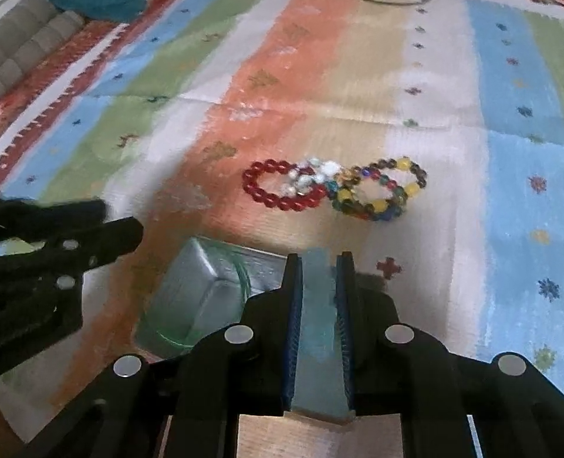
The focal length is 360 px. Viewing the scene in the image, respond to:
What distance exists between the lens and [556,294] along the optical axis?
0.756 ft

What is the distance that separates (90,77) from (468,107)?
0.601 m

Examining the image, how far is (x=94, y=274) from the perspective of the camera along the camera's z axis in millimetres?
307

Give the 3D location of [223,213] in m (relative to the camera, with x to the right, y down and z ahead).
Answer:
(-0.054, -0.014, 0.331)

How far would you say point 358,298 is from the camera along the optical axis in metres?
0.096

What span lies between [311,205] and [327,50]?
0.261m

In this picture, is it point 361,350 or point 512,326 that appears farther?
point 512,326

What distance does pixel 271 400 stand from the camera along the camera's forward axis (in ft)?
0.229

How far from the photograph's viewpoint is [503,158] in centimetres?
30.9

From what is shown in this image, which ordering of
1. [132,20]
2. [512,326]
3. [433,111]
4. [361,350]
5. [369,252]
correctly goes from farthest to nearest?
[132,20], [433,111], [369,252], [512,326], [361,350]

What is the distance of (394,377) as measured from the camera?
72 mm

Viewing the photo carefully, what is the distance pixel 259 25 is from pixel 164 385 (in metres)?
0.572

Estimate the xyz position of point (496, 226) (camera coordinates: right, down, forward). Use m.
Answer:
(0.186, 0.002, 0.276)

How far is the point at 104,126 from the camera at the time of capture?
1.447ft

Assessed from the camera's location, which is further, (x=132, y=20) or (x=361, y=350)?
(x=132, y=20)

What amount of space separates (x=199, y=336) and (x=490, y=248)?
24.5 cm

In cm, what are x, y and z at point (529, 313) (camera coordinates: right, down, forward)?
(18.8, 7.3, 22.9)

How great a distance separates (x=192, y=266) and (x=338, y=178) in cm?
16.1

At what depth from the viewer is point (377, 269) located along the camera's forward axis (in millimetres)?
282

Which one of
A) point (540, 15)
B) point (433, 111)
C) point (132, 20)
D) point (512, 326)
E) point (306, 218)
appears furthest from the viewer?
point (132, 20)

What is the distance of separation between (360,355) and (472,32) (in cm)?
56.0

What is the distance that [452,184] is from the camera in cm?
30.7
